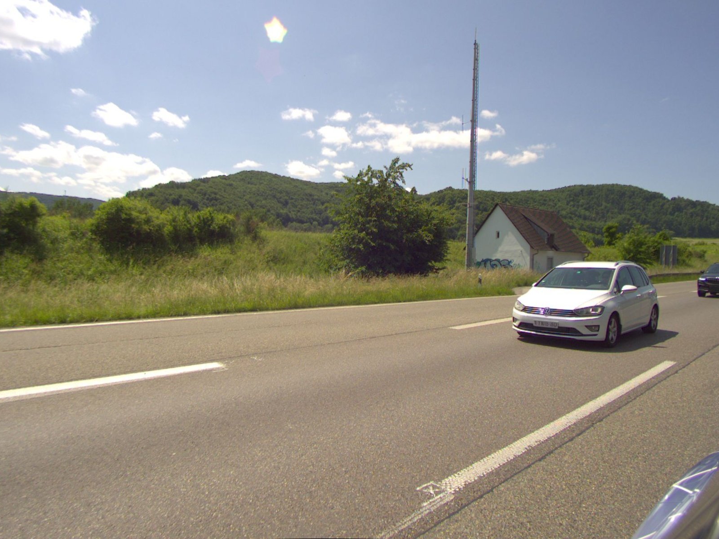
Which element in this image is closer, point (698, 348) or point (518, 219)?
point (698, 348)

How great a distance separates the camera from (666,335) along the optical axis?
9.58m

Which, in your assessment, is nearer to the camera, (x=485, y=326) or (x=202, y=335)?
(x=202, y=335)

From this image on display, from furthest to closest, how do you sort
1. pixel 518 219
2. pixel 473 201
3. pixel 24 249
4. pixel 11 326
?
1. pixel 518 219
2. pixel 473 201
3. pixel 24 249
4. pixel 11 326

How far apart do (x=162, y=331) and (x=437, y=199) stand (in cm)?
2743

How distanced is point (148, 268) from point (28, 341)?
57.0 feet

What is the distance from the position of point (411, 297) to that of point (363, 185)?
13.6 meters

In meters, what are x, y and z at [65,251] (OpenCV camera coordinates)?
(-15.91, -0.92, 23.12)

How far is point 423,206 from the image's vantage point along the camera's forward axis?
3420cm

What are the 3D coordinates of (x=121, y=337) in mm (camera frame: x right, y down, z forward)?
(-4733, 1313, 8574)

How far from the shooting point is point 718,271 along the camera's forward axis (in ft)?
74.4

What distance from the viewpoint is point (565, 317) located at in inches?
329

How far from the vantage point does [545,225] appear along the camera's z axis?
4265 cm

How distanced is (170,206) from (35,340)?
71.3 ft

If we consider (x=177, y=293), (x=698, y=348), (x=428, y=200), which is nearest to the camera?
(x=698, y=348)

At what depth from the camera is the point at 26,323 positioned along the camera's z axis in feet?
33.5

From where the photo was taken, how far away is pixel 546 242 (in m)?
41.8

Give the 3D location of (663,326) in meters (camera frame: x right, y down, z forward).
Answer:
(7.07, 1.27, 10.93)

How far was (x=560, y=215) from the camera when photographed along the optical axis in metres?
48.5

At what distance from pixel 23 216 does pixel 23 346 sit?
19309 mm

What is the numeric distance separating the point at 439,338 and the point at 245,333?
3.92m

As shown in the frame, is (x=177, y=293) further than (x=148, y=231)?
No

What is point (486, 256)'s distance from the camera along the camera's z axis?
4427 cm
